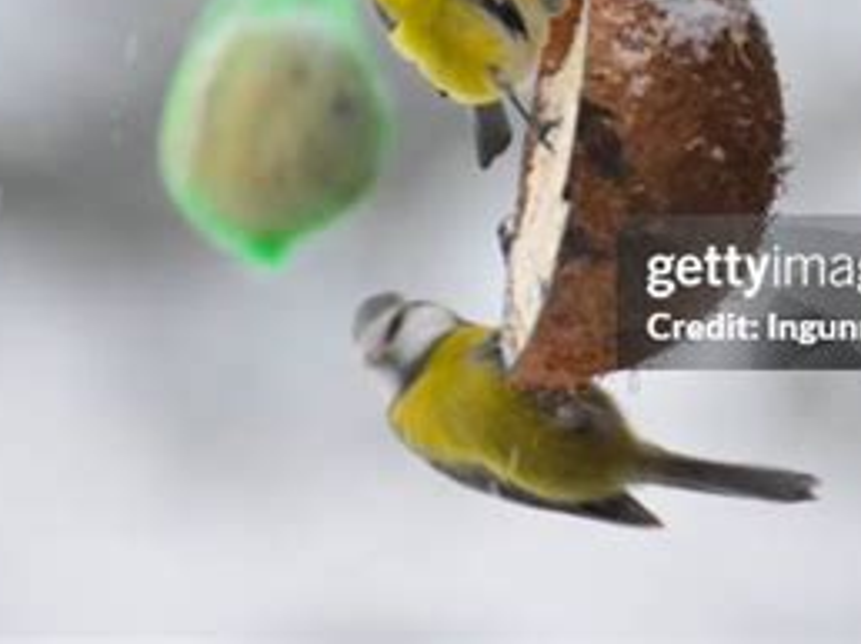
Q: how far away is the point at (422, 405) from the green net bag at (275, 101)
No need to be exact. Write numbers in words.
A: eleven centimetres
Q: Does the coconut shell feeder or the flying blue tit at (528, 425) sit farther from the camera?
A: the flying blue tit
Q: Taking the point at (625, 291) as the reference, how far behind it is the point at (28, 108) in depth? No need to be exact. Write numbers in words.
A: forty-six centimetres
Q: Estimate the camera's range to the green net bag. No need to be exact. Write numbers in words.
A: eighty-three centimetres
Q: Which one's nearer, the point at (105, 358) or the point at (422, 405)?
A: the point at (422, 405)
Q: Give an estimate of the distance between the point at (28, 108) and the flying blue tit at (528, 425). No need to be exact. Write numbers in words.
A: forty-two centimetres
